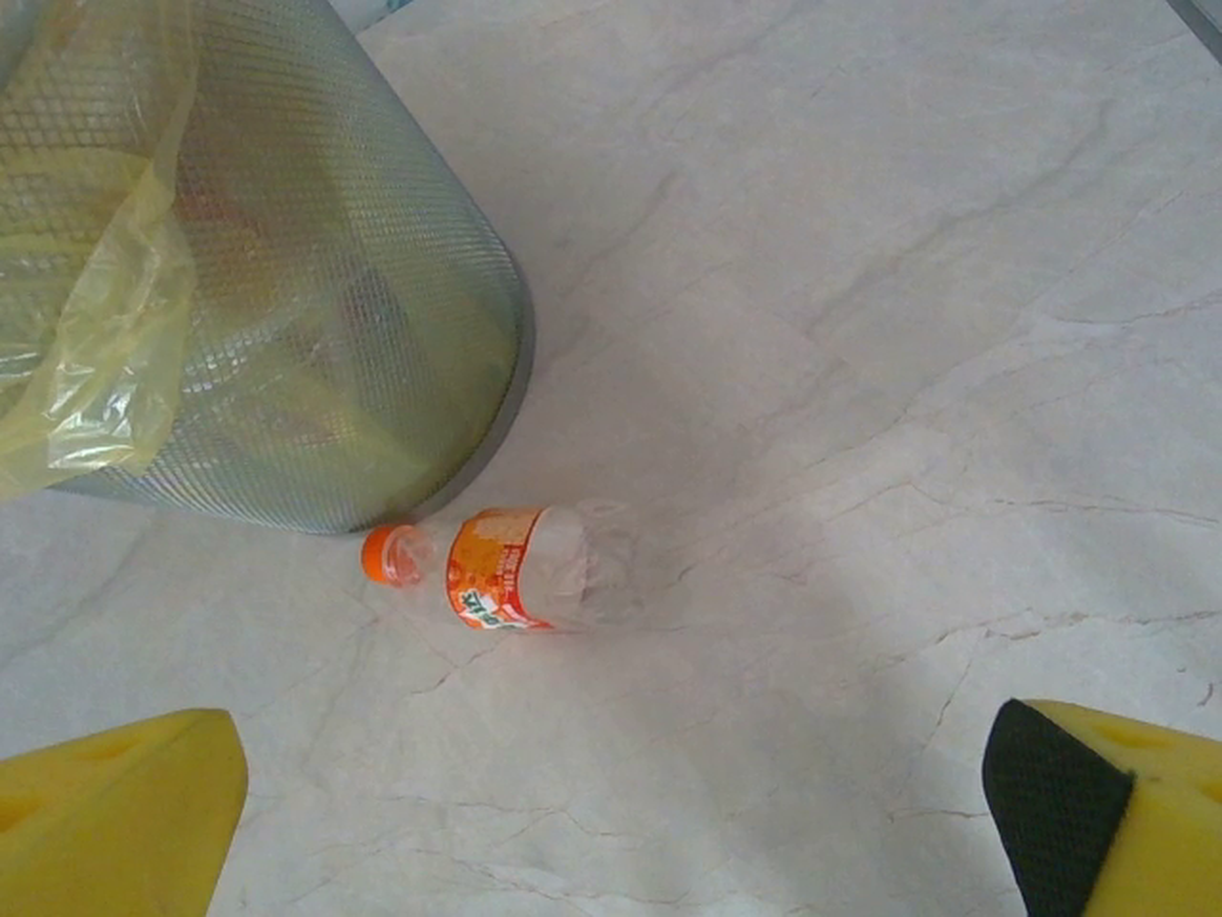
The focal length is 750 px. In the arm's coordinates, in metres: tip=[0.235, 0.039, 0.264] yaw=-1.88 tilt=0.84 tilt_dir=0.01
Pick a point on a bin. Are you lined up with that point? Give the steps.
Bin: at (327, 325)
Going straight down, the gripper lands at: (808, 721)
Gap right in the picture: about -0.142 m
Gap up in the picture: about 0.137 m
Picture right, in the arm's axes = (cos(yaw), sin(yaw)) = (cos(-1.88), sin(-1.88)) = (-0.304, -0.953)
Picture up, in the arm's axes = (-sin(yaw), cos(yaw)) = (0.953, -0.304)
Move = gap right * picture right + gap up * picture up = -0.142 * (-0.304, -0.953) + 0.137 * (0.953, -0.304) = (0.174, 0.094) m
Goal = tip + move = (0.235, 0.039) + (0.174, 0.094) = (0.409, 0.133) m
Distance to move = sqrt(0.174^2 + 0.094^2) = 0.198 m
Lined up (within 0.02 m)? 0.198 >= 0.02, so no
